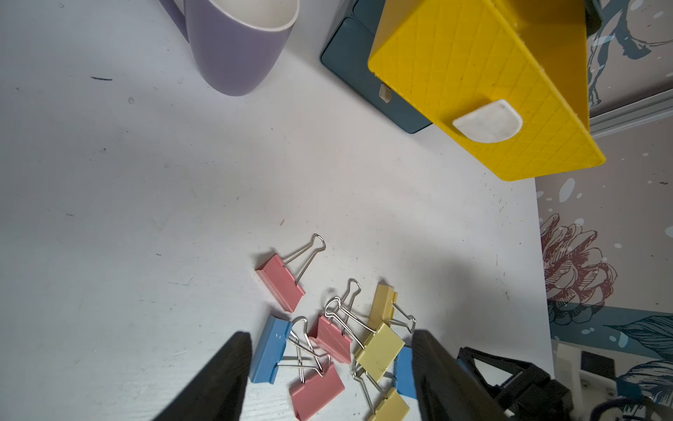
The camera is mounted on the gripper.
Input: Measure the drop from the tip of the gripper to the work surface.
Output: 16.1 cm
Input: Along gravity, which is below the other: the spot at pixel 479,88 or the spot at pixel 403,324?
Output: the spot at pixel 403,324
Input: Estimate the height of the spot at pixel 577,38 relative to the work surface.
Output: 21.0 cm
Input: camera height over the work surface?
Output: 25.0 cm
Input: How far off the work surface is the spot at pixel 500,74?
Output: 19.7 cm
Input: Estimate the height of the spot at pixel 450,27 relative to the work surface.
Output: 19.4 cm
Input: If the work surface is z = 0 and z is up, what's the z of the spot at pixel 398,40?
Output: 17.0 cm
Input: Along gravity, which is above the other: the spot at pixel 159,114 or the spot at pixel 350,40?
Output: the spot at pixel 350,40
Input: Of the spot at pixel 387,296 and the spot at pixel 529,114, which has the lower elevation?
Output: the spot at pixel 387,296
